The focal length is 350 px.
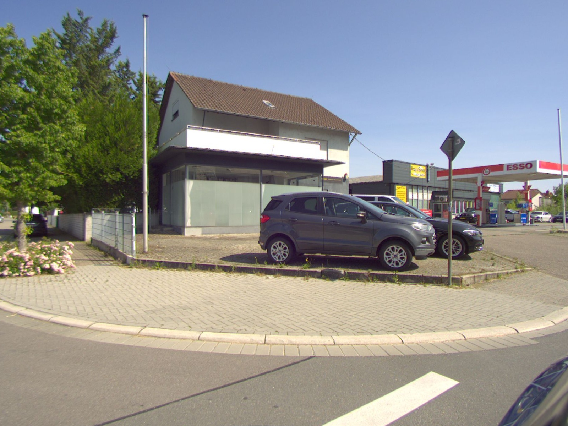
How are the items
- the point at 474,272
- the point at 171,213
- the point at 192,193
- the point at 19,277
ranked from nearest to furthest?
the point at 474,272
the point at 19,277
the point at 192,193
the point at 171,213

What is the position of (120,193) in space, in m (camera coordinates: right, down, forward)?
(-8.44, -0.96, 17.66)

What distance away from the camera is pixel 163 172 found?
60.0 feet

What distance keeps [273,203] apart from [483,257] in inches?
225

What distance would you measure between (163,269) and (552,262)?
9.95m

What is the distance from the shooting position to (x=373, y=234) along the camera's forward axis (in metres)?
7.56

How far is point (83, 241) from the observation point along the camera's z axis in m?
17.9

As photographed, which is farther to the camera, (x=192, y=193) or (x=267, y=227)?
(x=192, y=193)

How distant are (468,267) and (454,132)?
113 inches

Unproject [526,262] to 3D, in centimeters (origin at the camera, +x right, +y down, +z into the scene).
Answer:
(613, 120, 940)

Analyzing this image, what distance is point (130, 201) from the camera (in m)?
17.9

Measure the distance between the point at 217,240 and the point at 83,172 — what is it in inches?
328

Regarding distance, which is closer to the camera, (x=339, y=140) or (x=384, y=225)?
(x=384, y=225)

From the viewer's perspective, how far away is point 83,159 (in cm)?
1641

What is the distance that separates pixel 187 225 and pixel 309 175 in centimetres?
790

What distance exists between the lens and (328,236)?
7.83 metres

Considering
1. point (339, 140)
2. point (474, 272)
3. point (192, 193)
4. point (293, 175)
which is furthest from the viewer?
point (339, 140)

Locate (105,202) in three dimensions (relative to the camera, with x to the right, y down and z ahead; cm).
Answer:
(-908, -49, 1735)

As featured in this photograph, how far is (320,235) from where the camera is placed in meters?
7.91

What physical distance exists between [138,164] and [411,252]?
14.7 meters

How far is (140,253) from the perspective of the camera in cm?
967

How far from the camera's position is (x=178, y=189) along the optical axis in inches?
764

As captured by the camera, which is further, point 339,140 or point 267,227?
point 339,140
